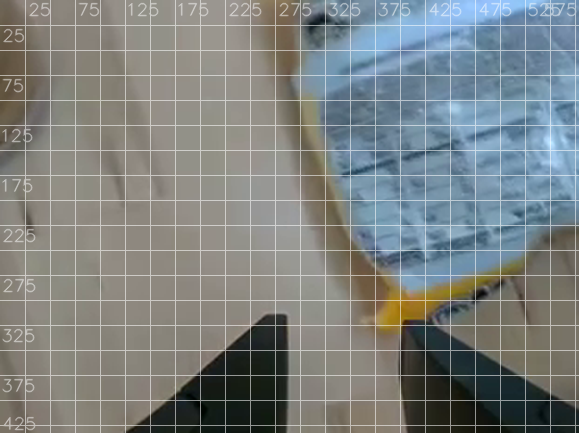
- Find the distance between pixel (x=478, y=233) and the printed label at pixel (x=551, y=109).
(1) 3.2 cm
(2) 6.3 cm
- (1)
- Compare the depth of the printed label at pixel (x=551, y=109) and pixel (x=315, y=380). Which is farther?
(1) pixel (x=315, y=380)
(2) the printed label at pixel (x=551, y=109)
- (1)
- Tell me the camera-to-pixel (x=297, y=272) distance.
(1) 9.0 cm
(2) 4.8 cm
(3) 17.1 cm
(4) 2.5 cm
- (3)
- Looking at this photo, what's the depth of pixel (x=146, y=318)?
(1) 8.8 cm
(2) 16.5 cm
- (2)
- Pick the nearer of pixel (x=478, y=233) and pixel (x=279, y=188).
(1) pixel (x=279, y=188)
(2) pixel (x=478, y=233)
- (2)
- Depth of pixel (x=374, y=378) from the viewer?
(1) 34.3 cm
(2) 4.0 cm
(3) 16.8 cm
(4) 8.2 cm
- (3)
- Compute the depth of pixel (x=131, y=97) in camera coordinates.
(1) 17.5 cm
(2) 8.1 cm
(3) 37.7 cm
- (1)
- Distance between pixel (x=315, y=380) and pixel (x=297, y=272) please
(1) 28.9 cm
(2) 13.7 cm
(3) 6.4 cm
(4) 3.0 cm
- (4)
